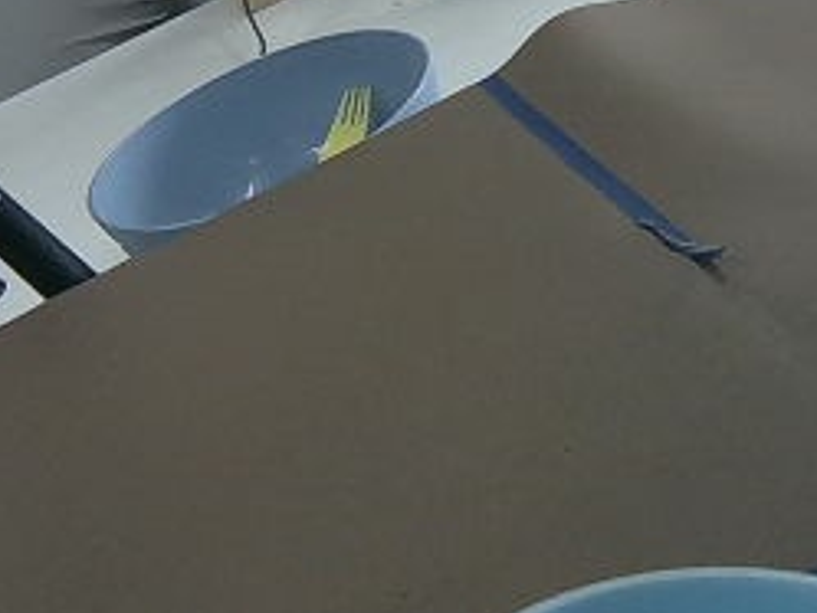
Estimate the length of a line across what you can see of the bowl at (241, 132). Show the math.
Physical size: about 19.3 cm
Edges: (94, 208), (422, 44)
Apparent size = sqrt((422 - 94)^2 + (208 - 44)^2) = 367 px
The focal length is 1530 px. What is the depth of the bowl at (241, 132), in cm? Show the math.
Distance from the camera = focal length * physical size / apparent size = 1530 * 19.3 / 367 = 80.5 cm
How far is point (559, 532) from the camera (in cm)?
45.1
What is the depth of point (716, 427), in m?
0.465
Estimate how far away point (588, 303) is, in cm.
54.8
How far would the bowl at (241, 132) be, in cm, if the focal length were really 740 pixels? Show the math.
Distance from the camera = focal length * physical size / apparent size = 740 * 19.3 / 367 = 38.9 cm
